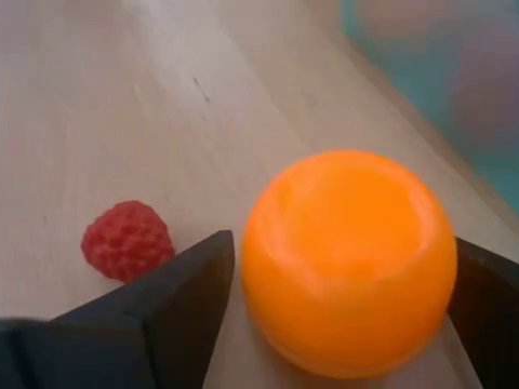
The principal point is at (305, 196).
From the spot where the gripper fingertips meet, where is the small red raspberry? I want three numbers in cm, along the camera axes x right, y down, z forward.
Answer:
(-6.2, -0.4, -0.8)
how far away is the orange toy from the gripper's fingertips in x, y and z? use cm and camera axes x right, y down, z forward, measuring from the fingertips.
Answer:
(0.0, -0.6, -3.3)
